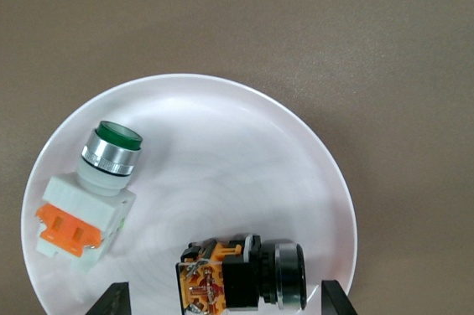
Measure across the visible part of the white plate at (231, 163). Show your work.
Actual size: about 18.4 cm
Opposite edges: (21, 221), (354, 221)
Apparent size = 354 - 21 = 333 px
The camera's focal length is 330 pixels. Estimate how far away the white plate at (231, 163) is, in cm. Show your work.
Distance = focal length * actual size / apparent size = 330 * 18.4 / 333 = 18.2 cm
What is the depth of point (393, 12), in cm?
17.2
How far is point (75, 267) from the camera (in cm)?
18.1
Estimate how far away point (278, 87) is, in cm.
18.1
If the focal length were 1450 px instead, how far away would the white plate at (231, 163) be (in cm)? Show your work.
Distance = focal length * actual size / apparent size = 1450 * 18.4 / 333 = 80.1 cm
